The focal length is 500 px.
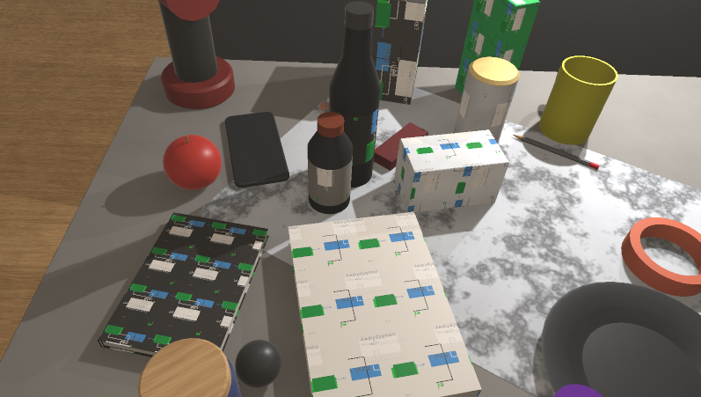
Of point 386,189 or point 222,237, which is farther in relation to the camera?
point 386,189

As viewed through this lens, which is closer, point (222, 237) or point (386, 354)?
point (386, 354)

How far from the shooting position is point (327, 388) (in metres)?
0.447

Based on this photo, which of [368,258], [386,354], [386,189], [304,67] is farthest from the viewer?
[304,67]

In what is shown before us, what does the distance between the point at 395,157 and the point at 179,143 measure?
27.9 centimetres

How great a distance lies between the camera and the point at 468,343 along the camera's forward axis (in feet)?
1.692

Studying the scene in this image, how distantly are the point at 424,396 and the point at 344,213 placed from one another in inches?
10.08

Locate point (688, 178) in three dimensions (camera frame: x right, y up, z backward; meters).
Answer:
(0.476, 0.029, -0.709)

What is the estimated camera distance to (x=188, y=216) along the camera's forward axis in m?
0.602

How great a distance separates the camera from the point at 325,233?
22.52 inches

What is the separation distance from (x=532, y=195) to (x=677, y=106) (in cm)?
36.9

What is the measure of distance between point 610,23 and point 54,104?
1.748 m

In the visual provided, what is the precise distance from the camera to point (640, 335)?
52.6 centimetres

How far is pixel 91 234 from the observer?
59.5 cm

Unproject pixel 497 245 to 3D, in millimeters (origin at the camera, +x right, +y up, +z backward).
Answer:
(178, -56, -609)

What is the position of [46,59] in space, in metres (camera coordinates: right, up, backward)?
(-1.192, 0.544, -1.987)

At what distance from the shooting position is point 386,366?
464 mm

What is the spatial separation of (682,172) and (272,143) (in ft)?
1.921

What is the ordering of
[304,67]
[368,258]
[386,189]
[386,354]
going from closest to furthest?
[386,354] → [368,258] → [386,189] → [304,67]

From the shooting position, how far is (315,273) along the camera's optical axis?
53.3cm

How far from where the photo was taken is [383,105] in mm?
799

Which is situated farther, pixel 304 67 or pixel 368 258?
pixel 304 67

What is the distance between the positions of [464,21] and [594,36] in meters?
0.263
